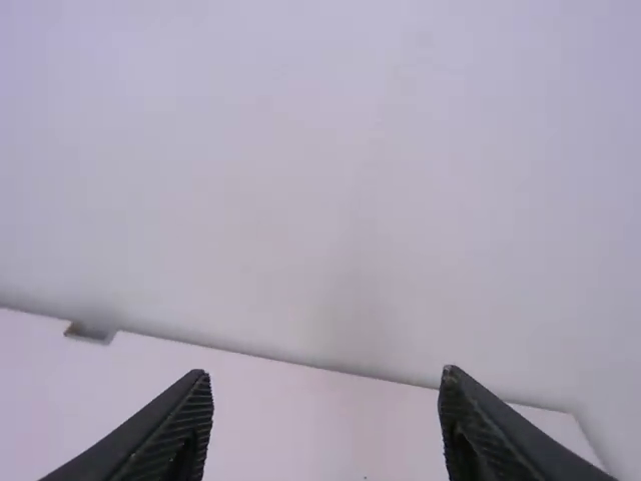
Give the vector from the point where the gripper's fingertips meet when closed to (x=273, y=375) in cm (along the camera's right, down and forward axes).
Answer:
(-7.3, 16.3, 50.1)

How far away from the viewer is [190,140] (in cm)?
45.9

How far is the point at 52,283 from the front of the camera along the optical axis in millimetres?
574

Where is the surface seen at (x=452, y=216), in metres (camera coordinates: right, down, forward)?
(0.167, -0.036, 0.504)

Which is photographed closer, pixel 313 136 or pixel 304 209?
pixel 313 136

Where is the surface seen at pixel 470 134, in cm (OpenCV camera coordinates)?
(17.1, -12.7, 45.1)

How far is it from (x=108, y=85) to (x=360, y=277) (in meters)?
0.385

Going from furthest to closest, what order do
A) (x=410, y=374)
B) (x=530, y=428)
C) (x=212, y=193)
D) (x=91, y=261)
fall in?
(x=410, y=374), (x=91, y=261), (x=212, y=193), (x=530, y=428)

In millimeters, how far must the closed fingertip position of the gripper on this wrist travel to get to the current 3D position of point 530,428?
46

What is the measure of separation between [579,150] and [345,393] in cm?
45.5

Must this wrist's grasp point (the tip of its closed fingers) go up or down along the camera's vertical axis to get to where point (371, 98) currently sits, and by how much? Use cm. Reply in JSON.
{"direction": "up", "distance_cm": 19.6}

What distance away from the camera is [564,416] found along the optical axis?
2.213 feet

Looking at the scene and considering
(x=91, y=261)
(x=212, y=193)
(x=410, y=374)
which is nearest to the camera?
(x=212, y=193)

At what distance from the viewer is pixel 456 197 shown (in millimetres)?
491

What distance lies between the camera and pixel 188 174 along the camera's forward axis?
48.1 centimetres

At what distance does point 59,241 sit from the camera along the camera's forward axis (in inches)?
21.09

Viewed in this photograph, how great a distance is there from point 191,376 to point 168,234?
47.6 cm

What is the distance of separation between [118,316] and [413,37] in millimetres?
557

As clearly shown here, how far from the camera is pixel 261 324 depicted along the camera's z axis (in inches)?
23.82

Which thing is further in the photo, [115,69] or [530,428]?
[115,69]

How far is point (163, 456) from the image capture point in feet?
0.226

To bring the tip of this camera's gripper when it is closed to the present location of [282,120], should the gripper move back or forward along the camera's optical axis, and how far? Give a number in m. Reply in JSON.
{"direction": "forward", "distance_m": 0.350}

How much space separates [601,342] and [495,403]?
0.691 m

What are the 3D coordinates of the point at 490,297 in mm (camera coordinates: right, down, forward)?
(245, 76, 569)

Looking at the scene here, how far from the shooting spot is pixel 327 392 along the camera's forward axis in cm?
59.4

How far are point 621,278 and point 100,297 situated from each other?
0.757 meters

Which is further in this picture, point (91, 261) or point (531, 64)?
point (91, 261)
